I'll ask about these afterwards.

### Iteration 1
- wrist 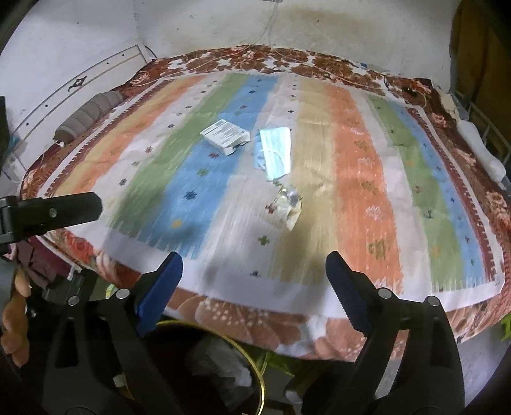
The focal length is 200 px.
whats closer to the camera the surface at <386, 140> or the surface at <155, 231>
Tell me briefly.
The surface at <155, 231>, by the look of it.

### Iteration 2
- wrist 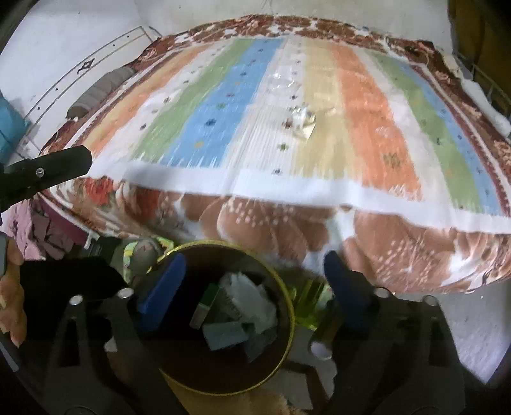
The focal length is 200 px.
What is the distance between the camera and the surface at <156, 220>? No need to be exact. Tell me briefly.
Its depth is about 285 millimetres.
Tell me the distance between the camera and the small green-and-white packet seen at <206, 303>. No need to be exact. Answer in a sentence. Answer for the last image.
The camera is 335 millimetres from the small green-and-white packet seen at <206, 303>.
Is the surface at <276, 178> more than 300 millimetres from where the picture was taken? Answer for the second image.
no
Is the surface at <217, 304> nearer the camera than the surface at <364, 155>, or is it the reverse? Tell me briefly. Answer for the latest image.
The surface at <364, 155> is nearer the lens.
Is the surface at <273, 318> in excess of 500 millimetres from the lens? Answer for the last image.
no
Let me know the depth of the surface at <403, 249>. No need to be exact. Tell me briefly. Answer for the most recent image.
It's 196 millimetres away.
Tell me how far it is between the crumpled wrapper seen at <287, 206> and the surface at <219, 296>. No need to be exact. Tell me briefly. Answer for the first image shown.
approx 164 millimetres
